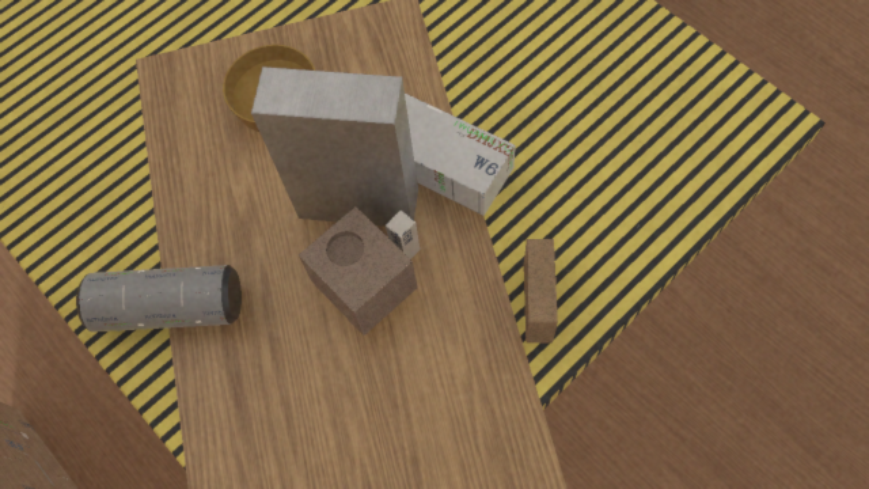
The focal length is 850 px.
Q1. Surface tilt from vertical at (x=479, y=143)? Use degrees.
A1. about 90 degrees

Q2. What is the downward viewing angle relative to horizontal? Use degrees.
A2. about 66 degrees

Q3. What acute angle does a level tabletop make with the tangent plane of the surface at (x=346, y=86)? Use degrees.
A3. about 0 degrees

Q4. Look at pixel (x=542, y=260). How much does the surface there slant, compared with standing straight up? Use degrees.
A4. about 90 degrees

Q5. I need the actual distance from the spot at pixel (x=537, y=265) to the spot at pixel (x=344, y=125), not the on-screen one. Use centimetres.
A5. about 20.5 cm

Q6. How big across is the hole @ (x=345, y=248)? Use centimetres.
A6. about 3.3 cm

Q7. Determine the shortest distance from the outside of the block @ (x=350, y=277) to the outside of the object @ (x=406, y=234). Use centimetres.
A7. about 0.7 cm

